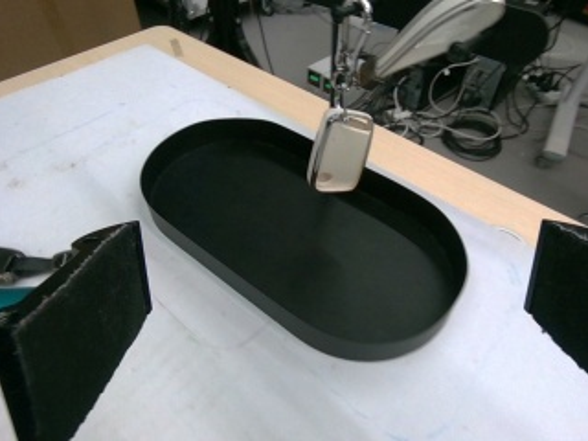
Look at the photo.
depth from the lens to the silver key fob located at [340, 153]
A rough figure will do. Around 28 cm.
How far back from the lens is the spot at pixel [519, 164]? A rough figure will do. Around 137 cm.
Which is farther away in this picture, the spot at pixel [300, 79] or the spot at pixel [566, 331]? The spot at pixel [300, 79].
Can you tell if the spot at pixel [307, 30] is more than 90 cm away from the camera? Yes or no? Yes.
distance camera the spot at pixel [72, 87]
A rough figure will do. Around 51 cm.
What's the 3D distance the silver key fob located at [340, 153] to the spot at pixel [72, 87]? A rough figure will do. Around 42 cm.
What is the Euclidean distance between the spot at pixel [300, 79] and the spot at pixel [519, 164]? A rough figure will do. Around 95 cm.
